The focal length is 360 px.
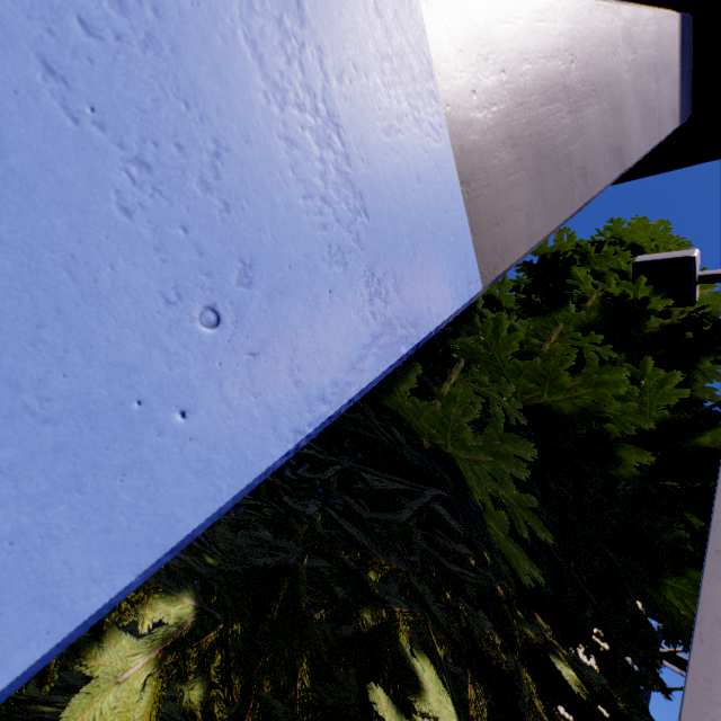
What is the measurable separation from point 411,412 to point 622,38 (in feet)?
8.83

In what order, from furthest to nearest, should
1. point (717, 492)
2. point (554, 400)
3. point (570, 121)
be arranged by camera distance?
point (554, 400) > point (717, 492) > point (570, 121)

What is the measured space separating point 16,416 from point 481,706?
12.3 ft

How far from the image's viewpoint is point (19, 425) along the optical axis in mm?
503

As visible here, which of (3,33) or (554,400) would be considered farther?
(554,400)

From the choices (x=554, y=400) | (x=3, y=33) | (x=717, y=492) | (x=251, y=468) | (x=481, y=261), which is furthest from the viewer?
(x=554, y=400)

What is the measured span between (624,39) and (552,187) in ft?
4.99

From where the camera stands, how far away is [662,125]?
3117mm

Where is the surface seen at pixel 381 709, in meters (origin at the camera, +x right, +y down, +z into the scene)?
(0.10, 1.73, 1.79)

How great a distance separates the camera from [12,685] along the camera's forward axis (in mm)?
531

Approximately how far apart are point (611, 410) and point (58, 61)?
3.39 metres

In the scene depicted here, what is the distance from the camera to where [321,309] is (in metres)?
0.83

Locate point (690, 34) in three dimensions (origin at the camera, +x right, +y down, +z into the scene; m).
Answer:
(3.36, -3.32, 3.67)

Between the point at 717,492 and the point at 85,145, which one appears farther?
the point at 717,492

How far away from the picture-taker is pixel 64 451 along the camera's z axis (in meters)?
0.54

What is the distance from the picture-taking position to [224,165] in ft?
2.19

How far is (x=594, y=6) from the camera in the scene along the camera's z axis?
1853mm

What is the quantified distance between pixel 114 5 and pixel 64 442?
2.17 feet

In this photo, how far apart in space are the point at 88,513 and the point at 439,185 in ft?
3.78

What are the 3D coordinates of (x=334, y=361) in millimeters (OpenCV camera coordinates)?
(-64, 1, 870)

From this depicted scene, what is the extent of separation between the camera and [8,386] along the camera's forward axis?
0.49 m

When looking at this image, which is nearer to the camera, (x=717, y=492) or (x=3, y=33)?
(x=3, y=33)

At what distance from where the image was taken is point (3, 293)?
48cm
